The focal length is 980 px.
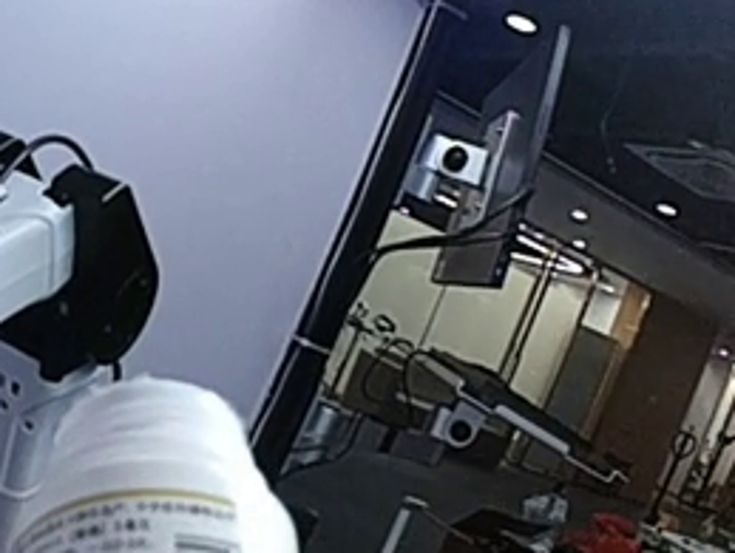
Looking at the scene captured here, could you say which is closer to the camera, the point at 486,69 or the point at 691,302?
the point at 486,69

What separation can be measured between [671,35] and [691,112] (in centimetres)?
62.1

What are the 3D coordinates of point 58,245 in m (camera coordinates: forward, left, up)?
(0.431, 0.141, 0.013)

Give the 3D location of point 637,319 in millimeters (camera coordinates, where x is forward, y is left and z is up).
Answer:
(5034, -1424, -245)

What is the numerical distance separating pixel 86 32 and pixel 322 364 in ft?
1.23

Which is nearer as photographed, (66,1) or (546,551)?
(66,1)

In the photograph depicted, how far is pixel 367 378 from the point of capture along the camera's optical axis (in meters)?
0.96

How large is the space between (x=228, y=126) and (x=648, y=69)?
4.08 m

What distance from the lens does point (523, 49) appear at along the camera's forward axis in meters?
0.88

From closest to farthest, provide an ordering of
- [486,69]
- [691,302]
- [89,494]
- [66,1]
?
[89,494], [66,1], [486,69], [691,302]

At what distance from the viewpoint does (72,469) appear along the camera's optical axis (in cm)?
10.4

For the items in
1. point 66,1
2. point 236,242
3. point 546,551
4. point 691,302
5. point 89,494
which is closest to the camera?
point 89,494

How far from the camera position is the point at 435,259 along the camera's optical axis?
0.96 meters

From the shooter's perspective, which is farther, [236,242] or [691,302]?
[691,302]

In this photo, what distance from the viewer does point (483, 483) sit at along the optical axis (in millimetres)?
4181

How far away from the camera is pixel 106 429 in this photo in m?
0.11

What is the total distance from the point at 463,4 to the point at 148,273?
0.52 metres

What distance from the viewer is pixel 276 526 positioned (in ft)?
0.34

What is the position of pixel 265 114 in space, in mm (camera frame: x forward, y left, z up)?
(873, 92, 146)

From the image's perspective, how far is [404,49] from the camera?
0.93 meters

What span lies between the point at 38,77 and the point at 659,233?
469.1 cm

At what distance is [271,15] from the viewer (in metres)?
0.86

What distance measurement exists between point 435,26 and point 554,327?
161.39 inches
